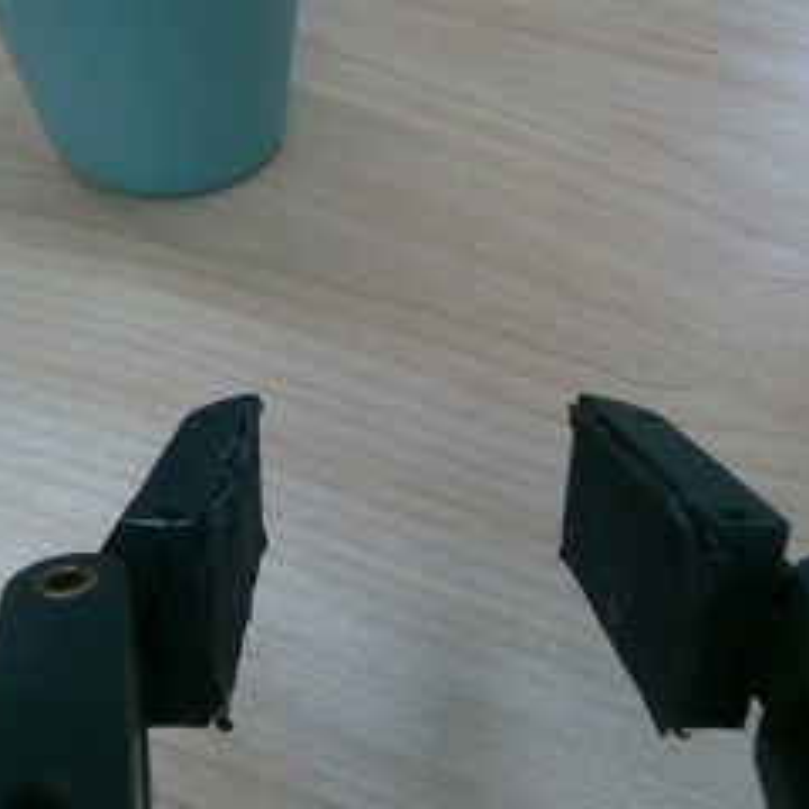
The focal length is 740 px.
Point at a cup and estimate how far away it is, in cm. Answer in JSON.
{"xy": [153, 75], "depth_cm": 16.8}
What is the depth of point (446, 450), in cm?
16.5
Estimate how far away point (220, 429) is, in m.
0.091
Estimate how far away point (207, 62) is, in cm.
16.9
